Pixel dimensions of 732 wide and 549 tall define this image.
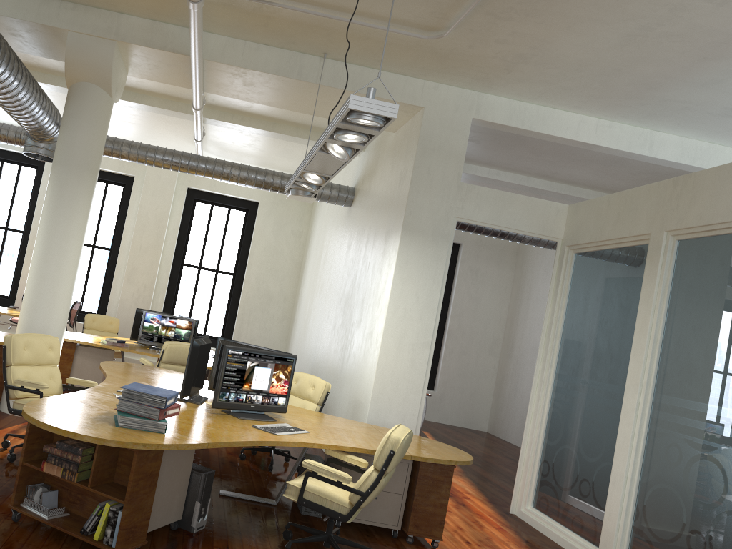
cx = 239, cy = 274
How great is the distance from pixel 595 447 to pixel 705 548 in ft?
4.64

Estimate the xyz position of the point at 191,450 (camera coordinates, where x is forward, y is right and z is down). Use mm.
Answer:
(4411, -335, 1226)

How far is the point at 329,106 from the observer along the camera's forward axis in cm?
750

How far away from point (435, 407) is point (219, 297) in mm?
9397

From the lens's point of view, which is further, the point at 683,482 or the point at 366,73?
the point at 366,73

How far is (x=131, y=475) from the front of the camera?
143 inches

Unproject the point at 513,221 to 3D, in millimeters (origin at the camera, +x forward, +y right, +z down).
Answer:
(6924, 2995, -574)

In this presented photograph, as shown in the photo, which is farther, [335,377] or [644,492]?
[335,377]

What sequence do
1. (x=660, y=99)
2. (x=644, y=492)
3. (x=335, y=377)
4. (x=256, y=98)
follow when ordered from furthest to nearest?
1. (x=335, y=377)
2. (x=256, y=98)
3. (x=660, y=99)
4. (x=644, y=492)

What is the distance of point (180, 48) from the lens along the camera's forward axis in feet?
22.3

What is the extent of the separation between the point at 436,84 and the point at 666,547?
4791 mm

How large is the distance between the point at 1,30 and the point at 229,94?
8.81 feet

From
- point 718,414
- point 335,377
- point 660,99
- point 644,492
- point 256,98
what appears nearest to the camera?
point 718,414

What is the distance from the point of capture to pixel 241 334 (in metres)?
13.6

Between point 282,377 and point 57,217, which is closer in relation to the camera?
point 282,377

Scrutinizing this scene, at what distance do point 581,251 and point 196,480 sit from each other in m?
4.78

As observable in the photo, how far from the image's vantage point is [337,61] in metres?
6.89

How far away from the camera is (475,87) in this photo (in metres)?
6.87

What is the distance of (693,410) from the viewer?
482 cm

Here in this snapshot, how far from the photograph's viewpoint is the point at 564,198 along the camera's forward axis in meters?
10.00

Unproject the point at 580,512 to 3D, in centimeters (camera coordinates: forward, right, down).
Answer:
(588, 316, 221)

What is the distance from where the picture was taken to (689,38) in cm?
513

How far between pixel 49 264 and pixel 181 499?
3428mm
